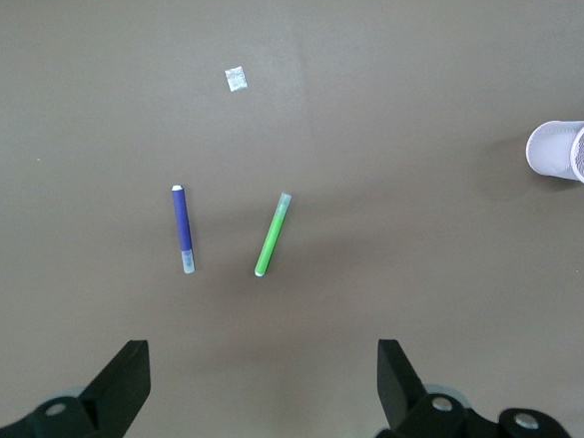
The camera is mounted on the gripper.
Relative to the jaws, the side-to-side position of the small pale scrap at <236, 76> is 63 millimeters to the left.
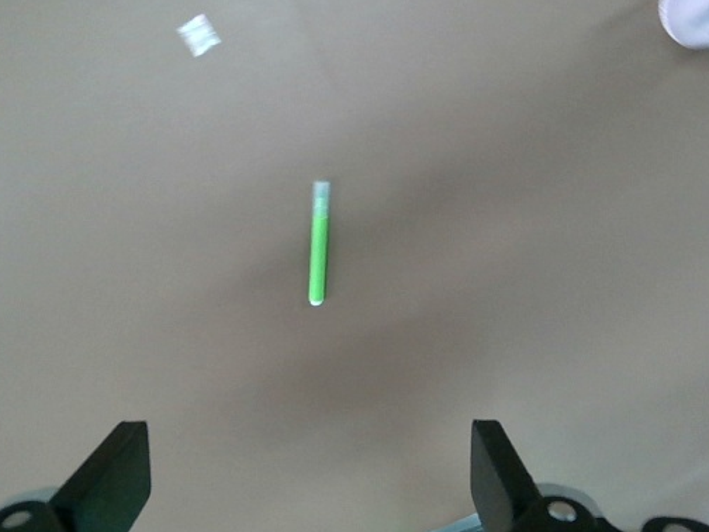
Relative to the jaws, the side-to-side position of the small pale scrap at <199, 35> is 125 millimeters to the left.
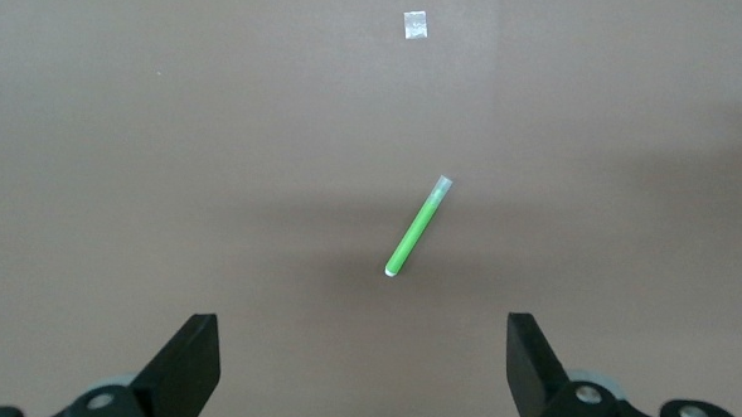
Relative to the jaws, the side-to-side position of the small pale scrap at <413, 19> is 31 millimeters to the right.
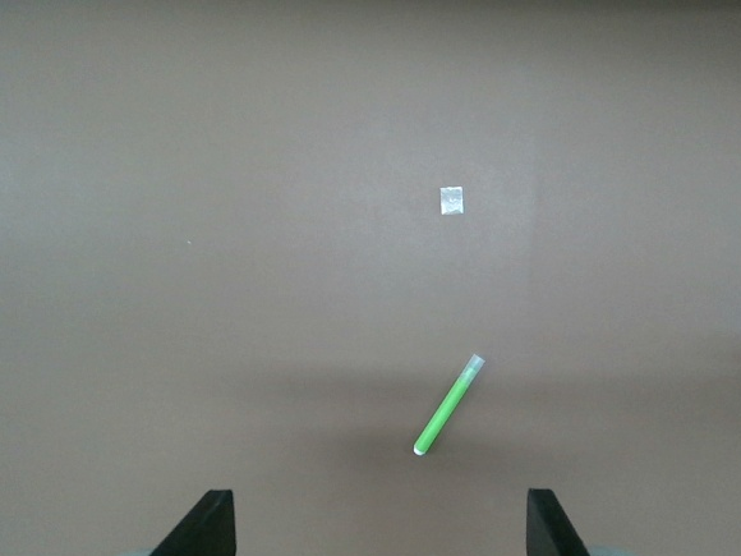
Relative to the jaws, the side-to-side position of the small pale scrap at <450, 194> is 51 millimeters to the right.
